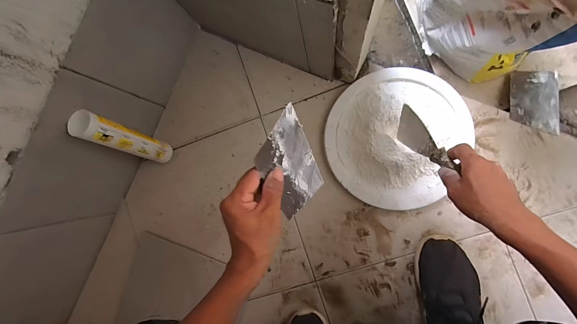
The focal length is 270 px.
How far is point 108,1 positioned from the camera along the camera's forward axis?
0.460 meters

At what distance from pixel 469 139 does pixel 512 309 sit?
14.49 inches

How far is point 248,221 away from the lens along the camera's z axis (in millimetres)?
306

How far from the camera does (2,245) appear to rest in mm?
478

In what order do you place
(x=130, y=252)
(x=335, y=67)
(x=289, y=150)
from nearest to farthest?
1. (x=289, y=150)
2. (x=335, y=67)
3. (x=130, y=252)

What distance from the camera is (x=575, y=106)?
2.000 feet

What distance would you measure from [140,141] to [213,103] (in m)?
0.197

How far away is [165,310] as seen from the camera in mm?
667

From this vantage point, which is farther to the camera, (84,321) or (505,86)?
(84,321)

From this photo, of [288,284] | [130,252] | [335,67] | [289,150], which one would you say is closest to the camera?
[289,150]

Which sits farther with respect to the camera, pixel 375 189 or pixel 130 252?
pixel 130 252

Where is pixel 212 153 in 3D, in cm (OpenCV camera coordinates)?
(-19.3, -2.0, 67.8)

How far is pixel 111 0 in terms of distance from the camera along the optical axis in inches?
18.27

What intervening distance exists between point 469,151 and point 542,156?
1.008ft

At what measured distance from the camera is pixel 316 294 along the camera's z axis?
2.030 ft

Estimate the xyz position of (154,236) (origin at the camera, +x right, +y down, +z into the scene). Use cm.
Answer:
(-34.0, 19.0, 68.1)

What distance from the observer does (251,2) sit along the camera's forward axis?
0.445 meters

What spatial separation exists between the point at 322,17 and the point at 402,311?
611 millimetres

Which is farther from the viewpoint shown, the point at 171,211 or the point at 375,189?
the point at 171,211

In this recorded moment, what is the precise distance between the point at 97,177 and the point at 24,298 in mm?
287

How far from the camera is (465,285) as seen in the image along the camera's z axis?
515mm

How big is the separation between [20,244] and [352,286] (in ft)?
2.221

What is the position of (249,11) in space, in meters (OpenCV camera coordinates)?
(-0.072, -0.275, 0.492)
